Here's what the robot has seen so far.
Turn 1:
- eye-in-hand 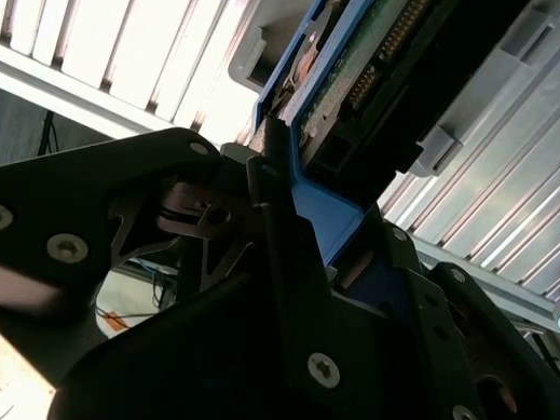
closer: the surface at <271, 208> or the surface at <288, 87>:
the surface at <271, 208>
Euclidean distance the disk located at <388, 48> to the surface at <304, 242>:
6 cm
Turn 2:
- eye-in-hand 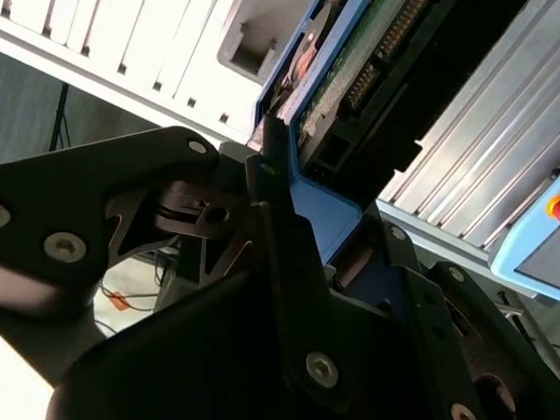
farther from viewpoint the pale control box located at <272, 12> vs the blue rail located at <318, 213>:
the pale control box
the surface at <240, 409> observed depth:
6 cm
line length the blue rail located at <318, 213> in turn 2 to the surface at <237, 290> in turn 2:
5 cm
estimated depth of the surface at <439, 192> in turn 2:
54 cm
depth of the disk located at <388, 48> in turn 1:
11 cm
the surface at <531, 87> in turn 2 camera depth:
47 cm
